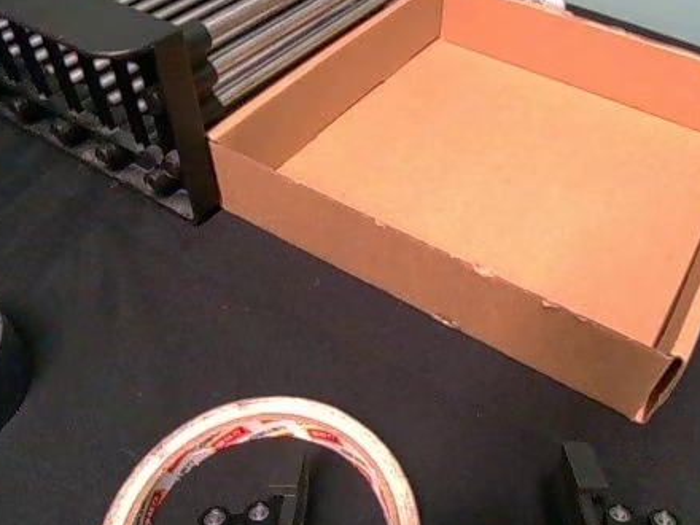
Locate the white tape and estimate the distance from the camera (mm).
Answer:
(242,422), 211 mm

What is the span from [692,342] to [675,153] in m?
0.17

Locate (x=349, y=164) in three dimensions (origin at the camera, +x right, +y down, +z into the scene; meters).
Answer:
(0.000, -0.048, 0.310)

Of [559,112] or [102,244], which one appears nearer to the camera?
[102,244]

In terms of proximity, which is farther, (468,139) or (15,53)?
(15,53)

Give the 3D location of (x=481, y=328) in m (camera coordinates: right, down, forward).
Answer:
(0.050, 0.025, 0.232)

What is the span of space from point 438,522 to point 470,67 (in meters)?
0.27

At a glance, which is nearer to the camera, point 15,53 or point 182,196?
point 182,196

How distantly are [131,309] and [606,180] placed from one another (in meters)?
0.23

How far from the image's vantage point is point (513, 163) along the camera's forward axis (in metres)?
0.31

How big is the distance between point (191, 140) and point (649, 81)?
0.24m

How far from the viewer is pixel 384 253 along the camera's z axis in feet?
0.78

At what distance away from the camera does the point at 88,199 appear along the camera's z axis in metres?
0.30

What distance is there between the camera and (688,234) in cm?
27.3

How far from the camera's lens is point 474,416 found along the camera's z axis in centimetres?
21.6

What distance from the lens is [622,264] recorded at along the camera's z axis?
0.26 metres

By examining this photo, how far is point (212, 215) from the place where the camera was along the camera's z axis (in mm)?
286

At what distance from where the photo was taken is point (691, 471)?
19.8cm
